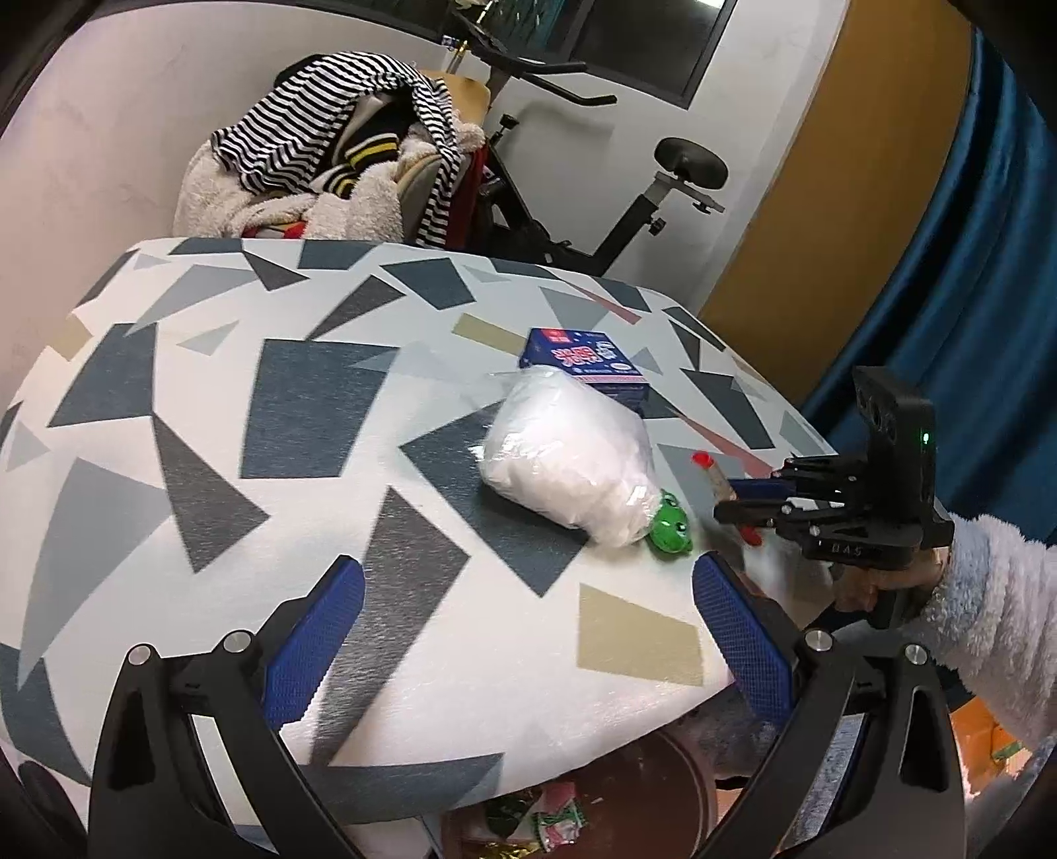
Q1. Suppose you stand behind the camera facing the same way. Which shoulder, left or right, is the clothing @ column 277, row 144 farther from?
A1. Right

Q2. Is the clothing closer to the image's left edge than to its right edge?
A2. Yes

